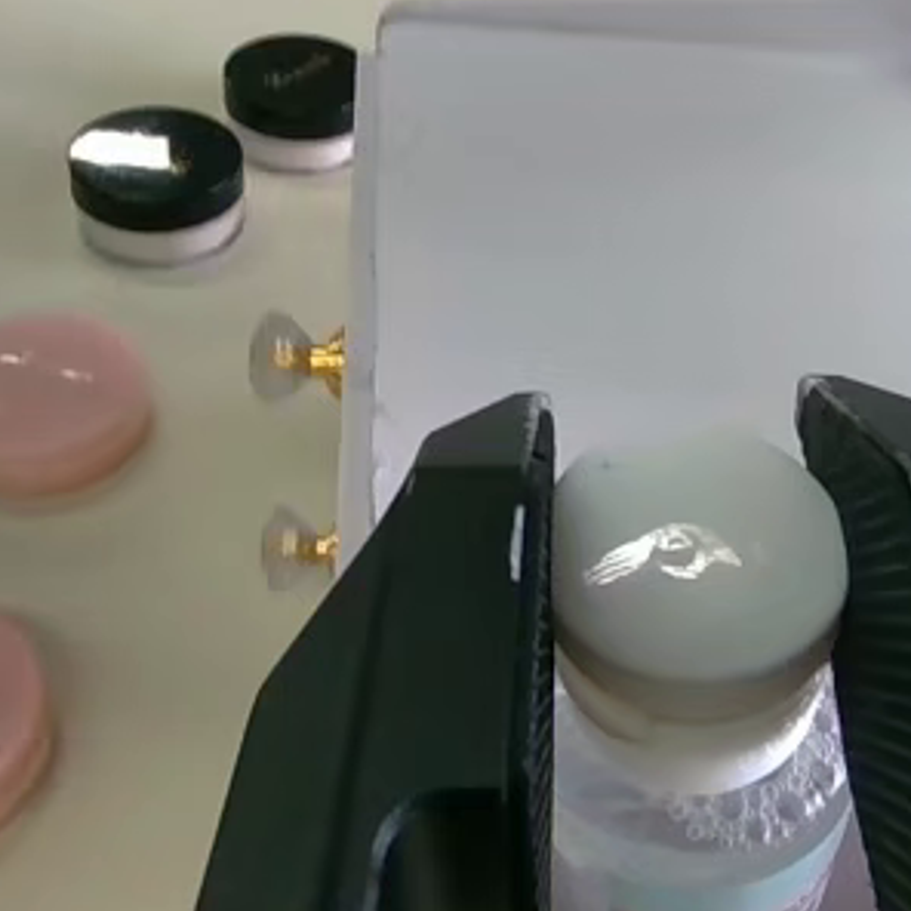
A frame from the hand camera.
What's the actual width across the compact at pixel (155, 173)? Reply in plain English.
I'd put it at 5.0 cm.

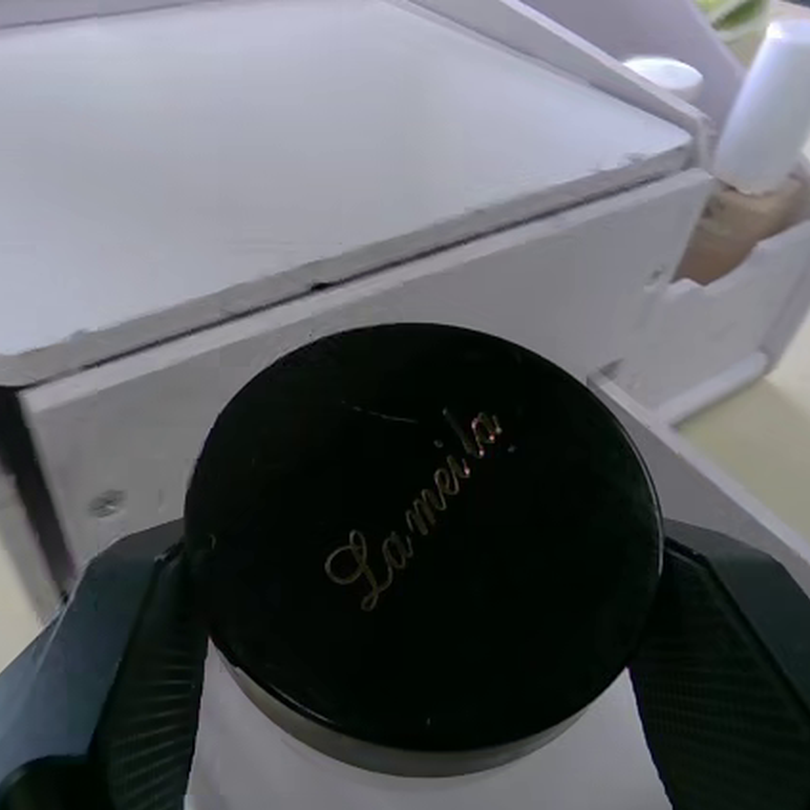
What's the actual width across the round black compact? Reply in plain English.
I'd put it at 4.9 cm.

